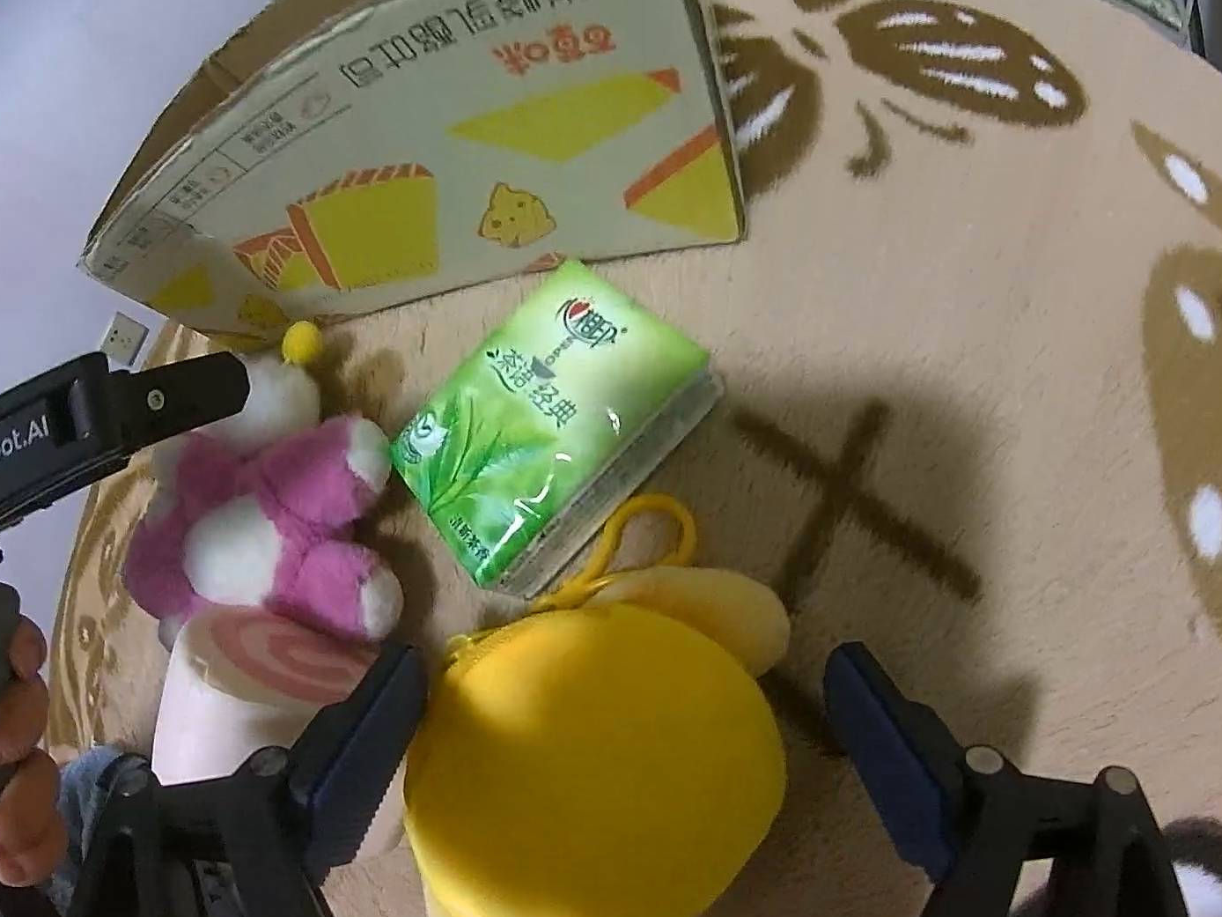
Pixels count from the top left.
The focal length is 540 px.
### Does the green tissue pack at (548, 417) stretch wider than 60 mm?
Yep

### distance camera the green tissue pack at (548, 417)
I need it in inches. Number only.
4.9

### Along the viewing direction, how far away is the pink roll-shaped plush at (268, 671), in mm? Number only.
100

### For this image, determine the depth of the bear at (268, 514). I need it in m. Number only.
0.136

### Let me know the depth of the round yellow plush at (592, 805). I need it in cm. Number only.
9.1

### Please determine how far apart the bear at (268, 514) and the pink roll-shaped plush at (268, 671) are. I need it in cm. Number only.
5.6

